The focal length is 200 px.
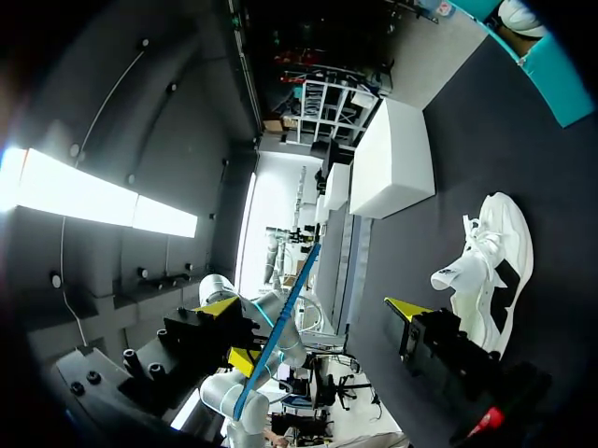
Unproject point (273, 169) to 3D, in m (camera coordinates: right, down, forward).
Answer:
(-1.007, -1.530, 4.752)

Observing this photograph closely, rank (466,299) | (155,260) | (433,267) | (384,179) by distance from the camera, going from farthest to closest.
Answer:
(155,260), (384,179), (433,267), (466,299)

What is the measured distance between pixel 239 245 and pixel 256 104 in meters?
3.455

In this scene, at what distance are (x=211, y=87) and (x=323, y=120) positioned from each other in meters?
2.430

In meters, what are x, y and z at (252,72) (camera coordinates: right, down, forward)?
(-1.211, -3.166, 2.866)

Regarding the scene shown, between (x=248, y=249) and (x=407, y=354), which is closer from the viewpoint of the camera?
(x=407, y=354)

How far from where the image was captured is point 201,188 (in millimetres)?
3712

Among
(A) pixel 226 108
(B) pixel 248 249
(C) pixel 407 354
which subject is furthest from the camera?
(B) pixel 248 249

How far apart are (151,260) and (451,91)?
3.683m

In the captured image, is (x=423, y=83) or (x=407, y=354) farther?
(x=423, y=83)

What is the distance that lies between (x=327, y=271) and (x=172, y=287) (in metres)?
2.589

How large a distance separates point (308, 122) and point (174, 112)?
119.11 inches

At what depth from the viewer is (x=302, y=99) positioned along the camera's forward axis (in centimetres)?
296.6

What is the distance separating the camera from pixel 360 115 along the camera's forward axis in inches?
145.04

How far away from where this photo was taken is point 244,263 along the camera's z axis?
4550 mm

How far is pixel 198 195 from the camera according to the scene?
3654mm

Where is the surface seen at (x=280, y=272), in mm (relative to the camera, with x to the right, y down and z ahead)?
(-418, 552, 2486)

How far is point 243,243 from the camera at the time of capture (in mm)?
4574

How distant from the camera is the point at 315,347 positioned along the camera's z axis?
200.4cm

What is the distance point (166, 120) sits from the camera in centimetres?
205.7

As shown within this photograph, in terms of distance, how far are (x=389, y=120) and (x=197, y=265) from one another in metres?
4.640

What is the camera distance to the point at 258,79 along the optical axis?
3.130 meters

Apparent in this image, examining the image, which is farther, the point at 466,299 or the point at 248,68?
the point at 248,68
